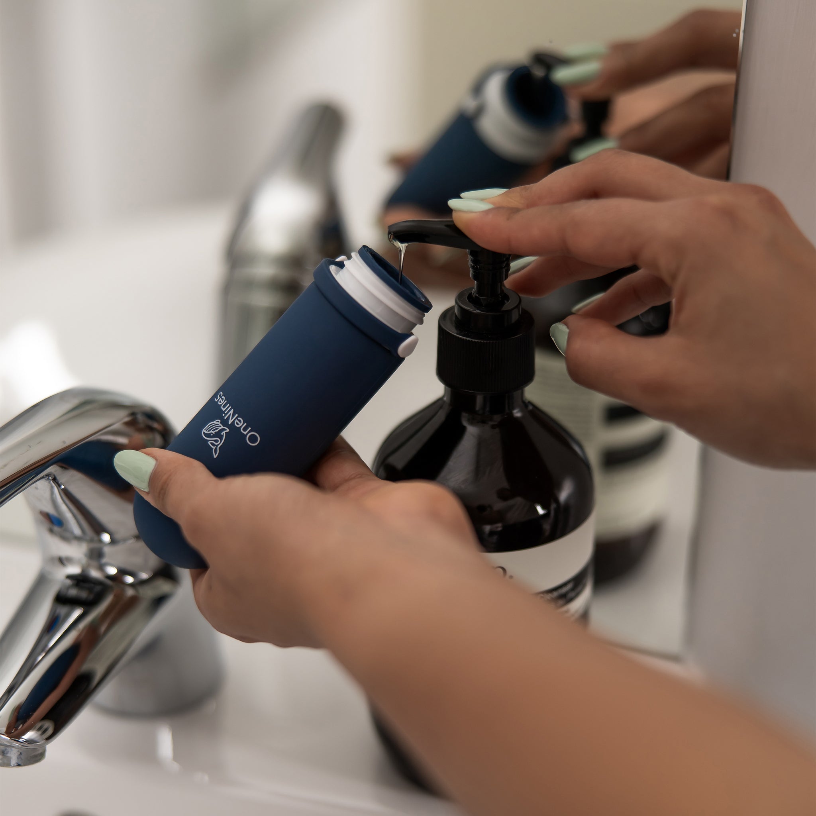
- Which of these two is the bigger thing: the black pump dispenser at (x=495, y=445), the navy blue silicone bottle at (x=298, y=383)?
- the black pump dispenser
- Teleop here, how wide is the navy blue silicone bottle at (x=298, y=383) so I can set the jaws? Roughly is fine.
- 40 mm
- Compute the real length of the ribbed black pump cap at (x=478, y=318). Roughly is fine.
- 66 mm
- Check whether the black pump dispenser at (x=495, y=445) measures more than 100 mm from side to side. (Y/N)
- N
